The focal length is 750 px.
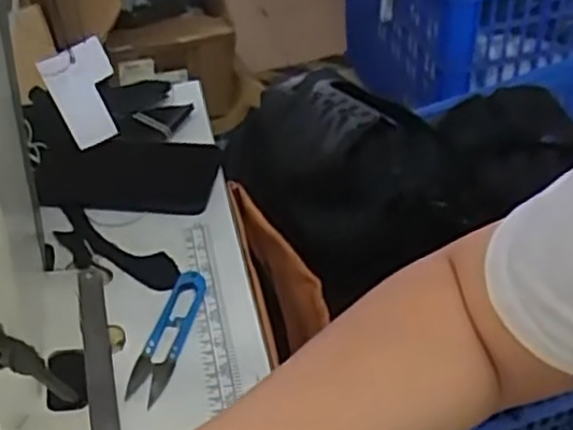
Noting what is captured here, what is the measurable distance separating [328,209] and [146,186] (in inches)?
6.70

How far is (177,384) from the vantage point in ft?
1.580

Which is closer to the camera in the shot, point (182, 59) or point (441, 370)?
point (441, 370)

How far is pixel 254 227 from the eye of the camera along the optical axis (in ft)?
2.193

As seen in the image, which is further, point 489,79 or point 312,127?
point 489,79

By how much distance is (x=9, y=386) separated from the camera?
1.478 feet

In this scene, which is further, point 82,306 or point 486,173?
point 486,173

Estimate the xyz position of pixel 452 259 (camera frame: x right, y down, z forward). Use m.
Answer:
(0.084, 0.025, 0.423)

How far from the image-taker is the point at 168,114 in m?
0.719

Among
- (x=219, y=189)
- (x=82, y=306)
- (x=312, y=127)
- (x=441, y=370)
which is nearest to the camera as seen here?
(x=441, y=370)

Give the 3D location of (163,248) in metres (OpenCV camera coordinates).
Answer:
(-0.098, 0.027, 0.590)

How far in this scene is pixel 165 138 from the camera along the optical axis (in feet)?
2.264

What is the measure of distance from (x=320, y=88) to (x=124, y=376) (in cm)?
37.1

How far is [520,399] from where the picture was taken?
0.428 meters

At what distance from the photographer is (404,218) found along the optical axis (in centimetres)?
65.6

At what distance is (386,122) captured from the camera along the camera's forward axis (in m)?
0.677

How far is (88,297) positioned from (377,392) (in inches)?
10.81

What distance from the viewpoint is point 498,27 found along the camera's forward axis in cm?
158.2

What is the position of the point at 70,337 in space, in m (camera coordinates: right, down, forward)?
(-0.154, 0.087, 0.516)

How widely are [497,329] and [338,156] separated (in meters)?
0.290

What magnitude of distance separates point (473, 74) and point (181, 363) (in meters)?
1.280

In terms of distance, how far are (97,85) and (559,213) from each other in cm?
24.8

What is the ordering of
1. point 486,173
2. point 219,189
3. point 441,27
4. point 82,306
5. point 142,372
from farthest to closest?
point 441,27 > point 486,173 > point 219,189 > point 82,306 > point 142,372
